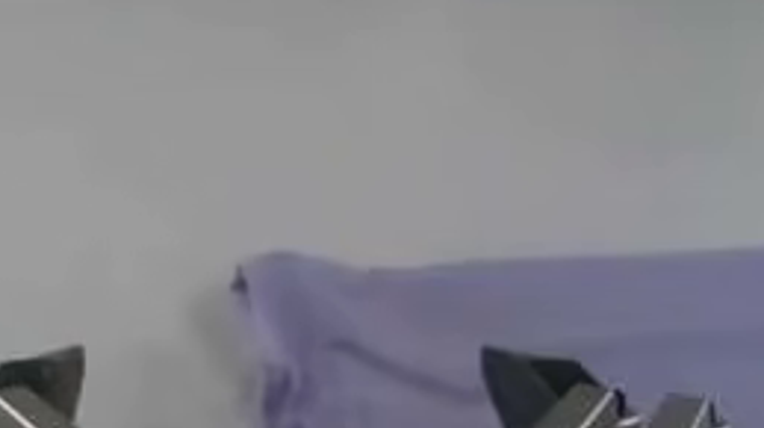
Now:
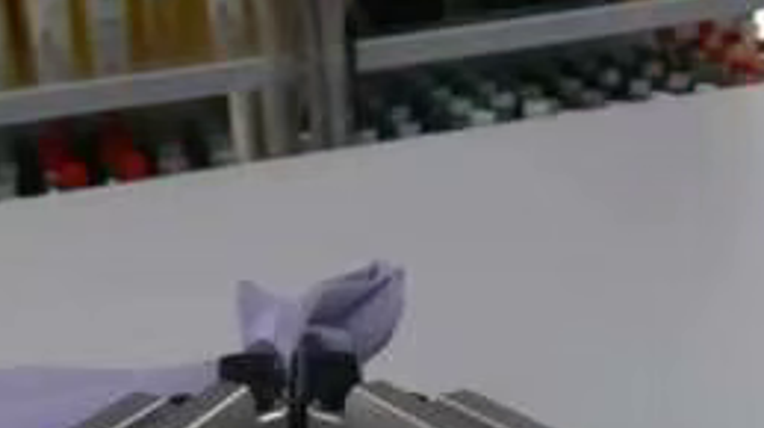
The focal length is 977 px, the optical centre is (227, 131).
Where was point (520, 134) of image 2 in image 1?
out of view
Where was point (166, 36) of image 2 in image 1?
out of view
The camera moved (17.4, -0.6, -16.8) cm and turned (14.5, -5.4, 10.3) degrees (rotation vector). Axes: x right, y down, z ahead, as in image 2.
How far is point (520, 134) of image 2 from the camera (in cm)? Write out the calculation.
In image 1: out of view, so can't triangulate
Depth by eye ≈ 70.6 cm
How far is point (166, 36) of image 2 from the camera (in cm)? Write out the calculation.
In image 1: out of view, so can't triangulate
Depth by eye ≈ 120.1 cm
